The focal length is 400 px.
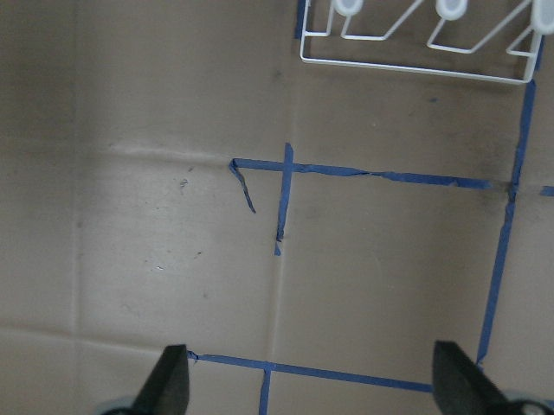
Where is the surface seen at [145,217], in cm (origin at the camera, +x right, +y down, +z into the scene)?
(-15.5, 1.2, 47.1)

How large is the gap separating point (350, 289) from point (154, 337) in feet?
0.806

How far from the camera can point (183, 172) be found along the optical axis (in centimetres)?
45.7

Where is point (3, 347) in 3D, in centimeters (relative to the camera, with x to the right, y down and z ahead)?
(-36.0, 18.4, 52.3)

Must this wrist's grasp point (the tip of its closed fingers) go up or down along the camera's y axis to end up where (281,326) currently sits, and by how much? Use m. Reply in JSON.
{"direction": "down", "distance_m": 0.082}

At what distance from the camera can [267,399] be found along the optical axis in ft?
1.603

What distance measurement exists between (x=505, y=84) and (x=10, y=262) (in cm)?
60.3

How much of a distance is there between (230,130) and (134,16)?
0.529 ft

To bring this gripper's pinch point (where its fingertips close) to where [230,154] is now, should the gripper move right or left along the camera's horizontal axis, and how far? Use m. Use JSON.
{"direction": "left", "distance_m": 0.065}

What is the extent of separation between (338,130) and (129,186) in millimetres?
247

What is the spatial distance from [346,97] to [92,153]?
0.296m

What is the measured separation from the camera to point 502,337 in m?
0.443

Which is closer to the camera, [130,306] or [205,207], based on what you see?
[205,207]

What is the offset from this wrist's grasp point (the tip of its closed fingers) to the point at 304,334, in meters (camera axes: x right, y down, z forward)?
(0.018, 0.090, 0.310)

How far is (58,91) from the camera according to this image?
46.0 cm

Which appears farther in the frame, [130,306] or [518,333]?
[130,306]

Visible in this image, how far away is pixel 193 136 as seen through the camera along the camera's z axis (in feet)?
1.475

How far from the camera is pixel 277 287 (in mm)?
465

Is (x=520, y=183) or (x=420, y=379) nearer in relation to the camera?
(x=520, y=183)

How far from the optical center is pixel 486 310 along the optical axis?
441 mm

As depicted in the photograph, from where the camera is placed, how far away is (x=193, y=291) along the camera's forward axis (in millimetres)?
479

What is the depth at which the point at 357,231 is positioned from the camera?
0.444m

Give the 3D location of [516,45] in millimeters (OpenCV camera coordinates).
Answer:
(234, -160, 395)

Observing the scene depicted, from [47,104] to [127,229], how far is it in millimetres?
171

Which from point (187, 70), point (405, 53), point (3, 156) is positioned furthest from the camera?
point (3, 156)

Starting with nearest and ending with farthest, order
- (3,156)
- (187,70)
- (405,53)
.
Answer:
(405,53) < (187,70) < (3,156)

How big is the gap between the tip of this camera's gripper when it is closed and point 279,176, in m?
0.300
